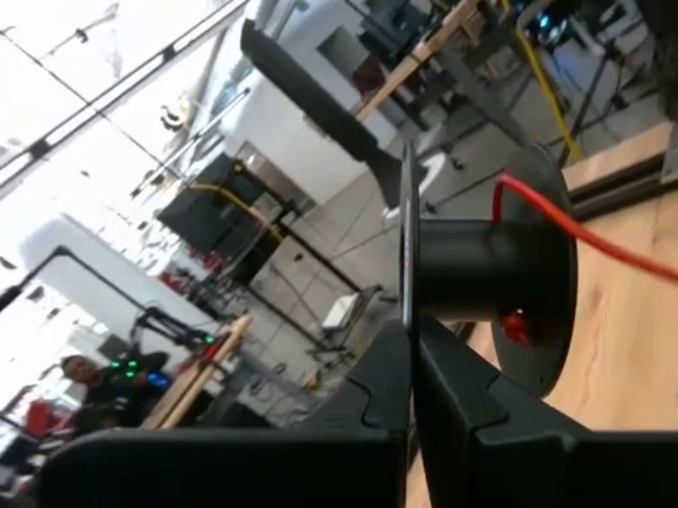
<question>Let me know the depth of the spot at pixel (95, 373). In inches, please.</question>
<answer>The spot at pixel (95, 373) sits about 123.0 in away.</answer>
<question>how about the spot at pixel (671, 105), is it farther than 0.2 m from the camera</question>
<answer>Yes.</answer>
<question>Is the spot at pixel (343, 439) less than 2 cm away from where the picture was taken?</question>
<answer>No.</answer>
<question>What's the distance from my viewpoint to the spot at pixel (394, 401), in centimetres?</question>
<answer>I'd say 6.4 cm.</answer>
